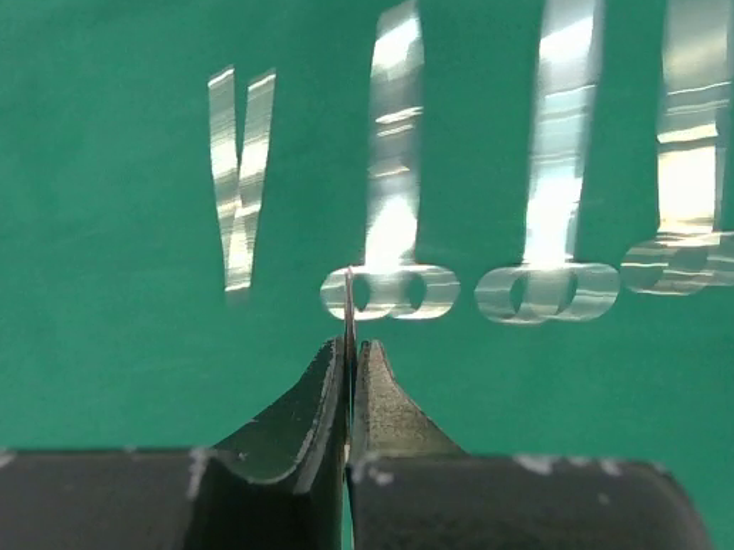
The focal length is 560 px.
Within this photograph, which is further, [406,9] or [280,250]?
[280,250]

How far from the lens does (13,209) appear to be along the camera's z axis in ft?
0.77

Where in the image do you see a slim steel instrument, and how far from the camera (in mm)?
(347, 294), 255 mm

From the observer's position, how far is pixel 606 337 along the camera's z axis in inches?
10.84

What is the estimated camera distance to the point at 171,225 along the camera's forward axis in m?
0.24

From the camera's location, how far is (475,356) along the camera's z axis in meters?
0.28

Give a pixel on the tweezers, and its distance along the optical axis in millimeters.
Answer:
(239, 181), 235 millimeters

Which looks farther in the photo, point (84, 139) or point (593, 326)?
point (593, 326)

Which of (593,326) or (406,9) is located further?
(593,326)

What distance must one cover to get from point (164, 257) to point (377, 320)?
0.328 ft

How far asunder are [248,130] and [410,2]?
7.9 cm

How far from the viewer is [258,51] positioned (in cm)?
21.5

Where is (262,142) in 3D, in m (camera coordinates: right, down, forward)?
(-0.042, -0.054, 0.229)

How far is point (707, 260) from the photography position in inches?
10.28

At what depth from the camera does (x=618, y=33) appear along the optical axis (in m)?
0.22

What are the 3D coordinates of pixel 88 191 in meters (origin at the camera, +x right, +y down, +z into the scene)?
(-0.115, -0.035, 0.233)

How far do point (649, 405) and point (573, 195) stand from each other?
0.13 meters

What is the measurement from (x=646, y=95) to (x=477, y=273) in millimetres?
102

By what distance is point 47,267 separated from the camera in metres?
0.25
